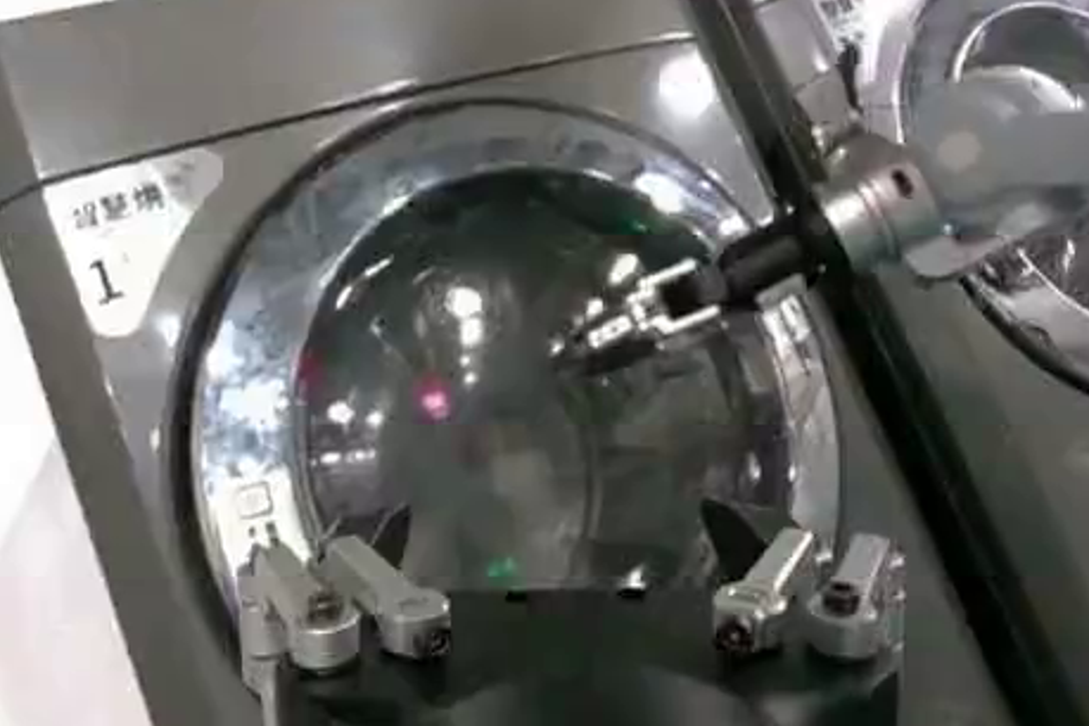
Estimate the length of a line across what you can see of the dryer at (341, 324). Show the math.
Actual size ≈ 65.7 cm
Edge pixels: (55, 417), (764, 188)
Size in the image = √((764 - 55)² + (417 - 188)²) = 745 px
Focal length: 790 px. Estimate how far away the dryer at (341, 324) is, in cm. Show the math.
Distance = focal length · actual size / size in the image = 790 · 65.7 / 745 = 69.7 cm
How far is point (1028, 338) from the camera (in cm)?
83.6
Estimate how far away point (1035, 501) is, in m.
0.783
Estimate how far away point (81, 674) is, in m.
1.218
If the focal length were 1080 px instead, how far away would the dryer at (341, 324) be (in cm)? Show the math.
Distance = focal length · actual size / size in the image = 1080 · 65.7 / 745 = 95.2 cm
